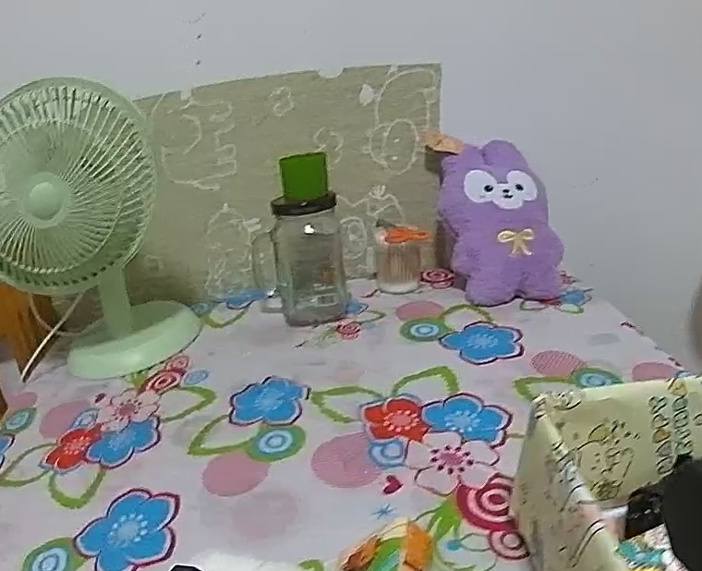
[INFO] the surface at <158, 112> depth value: 68.5 centimeters
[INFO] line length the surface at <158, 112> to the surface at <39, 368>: 34.9 centimeters
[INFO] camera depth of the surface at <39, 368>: 64.7 centimeters
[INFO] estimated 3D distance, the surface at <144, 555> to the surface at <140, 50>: 59.2 centimeters
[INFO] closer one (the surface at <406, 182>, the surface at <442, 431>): the surface at <442, 431>
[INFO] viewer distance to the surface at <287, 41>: 67.4 centimeters
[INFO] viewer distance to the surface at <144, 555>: 33.4 centimeters
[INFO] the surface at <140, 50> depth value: 65.4 centimeters
